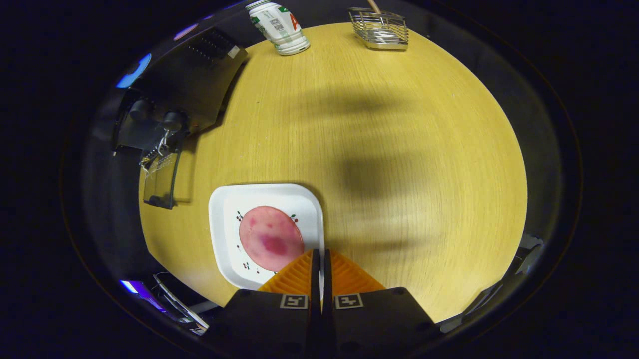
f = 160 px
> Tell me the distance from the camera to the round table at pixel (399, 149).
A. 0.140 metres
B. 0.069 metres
A.
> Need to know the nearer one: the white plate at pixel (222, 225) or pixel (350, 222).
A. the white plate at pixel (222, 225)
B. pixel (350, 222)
B.
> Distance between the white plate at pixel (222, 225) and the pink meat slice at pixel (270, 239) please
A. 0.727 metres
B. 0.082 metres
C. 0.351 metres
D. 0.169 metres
B.
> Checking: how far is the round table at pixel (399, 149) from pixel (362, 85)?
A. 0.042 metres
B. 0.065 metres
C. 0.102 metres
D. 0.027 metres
C.
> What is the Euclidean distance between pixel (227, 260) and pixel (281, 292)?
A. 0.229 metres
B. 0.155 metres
B.
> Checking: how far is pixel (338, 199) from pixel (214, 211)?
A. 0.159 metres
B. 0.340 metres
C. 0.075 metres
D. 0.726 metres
A.
